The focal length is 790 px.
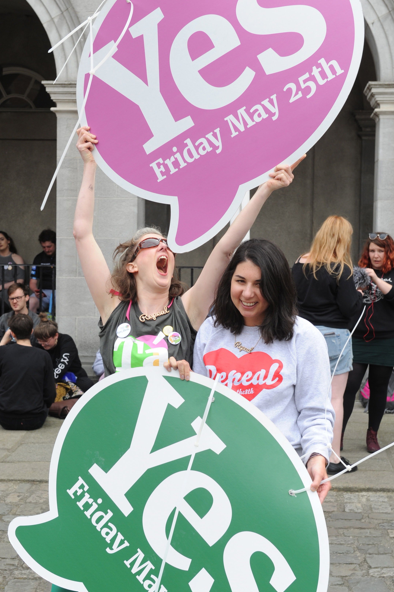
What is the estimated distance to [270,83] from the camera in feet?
8.76

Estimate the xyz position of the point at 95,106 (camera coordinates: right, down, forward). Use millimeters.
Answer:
(-381, -714, 2961)

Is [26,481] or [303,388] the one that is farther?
[26,481]

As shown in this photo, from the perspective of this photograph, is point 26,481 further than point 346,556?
Yes

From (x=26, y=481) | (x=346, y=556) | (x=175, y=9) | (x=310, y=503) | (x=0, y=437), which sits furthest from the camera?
(x=0, y=437)

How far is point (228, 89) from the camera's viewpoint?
2.74m

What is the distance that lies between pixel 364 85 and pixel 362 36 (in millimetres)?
9923

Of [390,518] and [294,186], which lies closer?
[390,518]

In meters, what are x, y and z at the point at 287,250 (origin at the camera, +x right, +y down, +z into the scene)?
(1.42, -0.71, 12.34)

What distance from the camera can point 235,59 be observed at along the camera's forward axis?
2749 millimetres

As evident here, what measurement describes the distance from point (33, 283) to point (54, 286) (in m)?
0.27

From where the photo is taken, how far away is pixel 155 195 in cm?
285

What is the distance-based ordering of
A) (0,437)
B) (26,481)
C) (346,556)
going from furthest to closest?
(0,437) → (26,481) → (346,556)

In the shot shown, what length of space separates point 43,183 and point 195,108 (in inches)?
420

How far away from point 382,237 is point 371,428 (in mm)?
1562

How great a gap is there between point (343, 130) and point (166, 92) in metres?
9.74

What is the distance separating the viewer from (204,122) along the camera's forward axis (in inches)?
109

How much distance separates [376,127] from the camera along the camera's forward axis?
8809 mm

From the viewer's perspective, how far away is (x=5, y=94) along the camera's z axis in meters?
13.1

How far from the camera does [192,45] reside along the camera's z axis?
284 cm

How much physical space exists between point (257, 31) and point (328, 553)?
1.72 m

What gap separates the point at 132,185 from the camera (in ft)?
9.40

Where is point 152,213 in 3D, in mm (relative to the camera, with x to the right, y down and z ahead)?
(-667, -1224, 11755)
